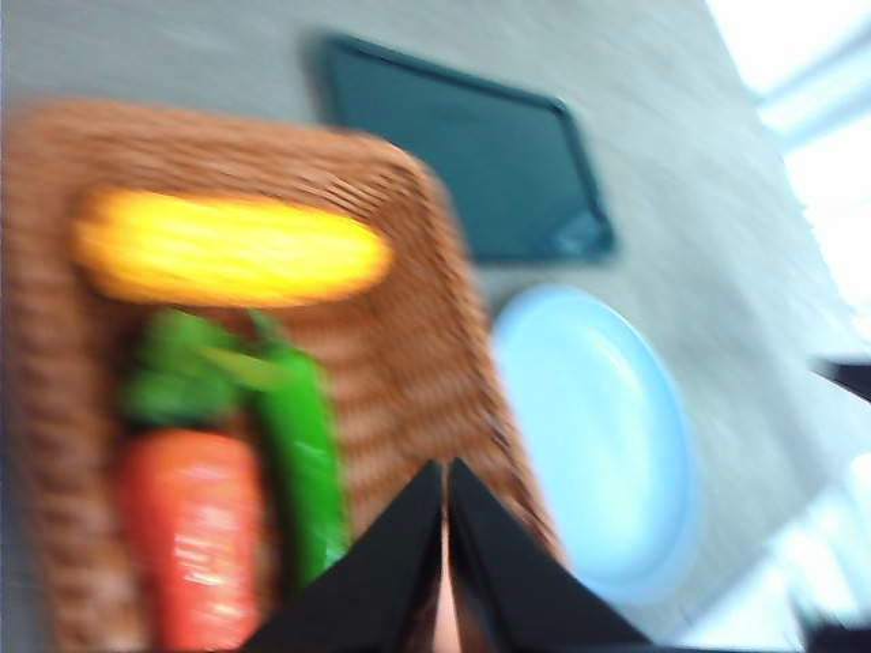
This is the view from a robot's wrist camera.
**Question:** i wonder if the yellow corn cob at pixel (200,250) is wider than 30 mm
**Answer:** yes

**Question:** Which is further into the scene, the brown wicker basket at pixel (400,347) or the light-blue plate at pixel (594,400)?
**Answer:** I think the light-blue plate.

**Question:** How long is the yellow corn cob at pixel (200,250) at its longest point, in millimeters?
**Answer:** It comes to about 149 mm.

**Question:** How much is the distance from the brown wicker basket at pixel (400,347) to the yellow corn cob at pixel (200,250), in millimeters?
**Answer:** About 118 mm, straight-line.

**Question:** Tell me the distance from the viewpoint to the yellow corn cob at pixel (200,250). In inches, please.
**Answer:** It's roughly 9.5 in from the lens.

